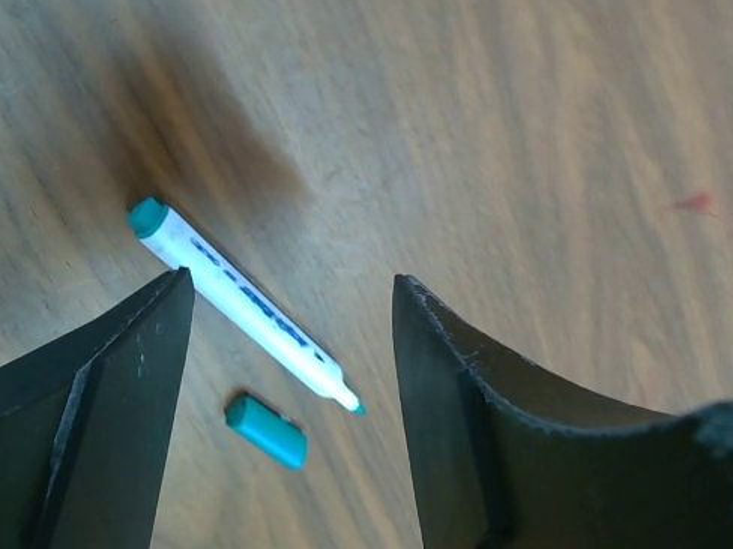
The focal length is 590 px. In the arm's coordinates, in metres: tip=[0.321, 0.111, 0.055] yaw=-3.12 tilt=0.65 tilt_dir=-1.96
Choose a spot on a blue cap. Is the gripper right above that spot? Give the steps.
Blue cap: pixel (250, 420)
Going straight down, the gripper lands at: (255, 237)
Offset right in the image ≈ -0.005 m
Offset up in the image ≈ -0.062 m
Image right, in the arm's axes = (cos(yaw), sin(yaw)) = (cos(-3.12), sin(-3.12)) = (-1.000, -0.022)
Image up, in the arm's axes = (-sin(yaw), cos(yaw)) = (0.022, -1.000)
Move = offset right * image right + offset up * image up = -0.005 * (-1.000, -0.022) + (-0.062) * (0.022, -1.000) = (0.004, 0.062) m
New position = tip + move = (0.321, 0.111) + (0.004, 0.062) = (0.325, 0.173) m
Distance to move = sqrt(0.004^2 + 0.062^2) = 0.062 m
Lined up (within 0.02 m)? 0.062 >= 0.02, so no
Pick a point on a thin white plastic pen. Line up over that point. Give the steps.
Thin white plastic pen: pixel (167, 234)
Going straight down, the gripper lands at: (255, 237)
Offset right in the image ≈ -0.028 m
Offset up in the image ≈ 0.008 m
Image right, in the arm's axes = (cos(yaw), sin(yaw)) = (cos(-3.12), sin(-3.12)) = (-1.000, -0.022)
Image up, in the arm's axes = (-sin(yaw), cos(yaw)) = (0.022, -1.000)
Move = offset right * image right + offset up * image up = -0.028 * (-1.000, -0.022) + 0.008 * (0.022, -1.000) = (0.028, -0.007) m
New position = tip + move = (0.321, 0.111) + (0.028, -0.007) = (0.349, 0.104) m
Distance to move = sqrt(0.028^2 + (-0.007)^2) = 0.029 m
Lined up before the move (within 0.02 m)? 0.029 >= 0.02, so no
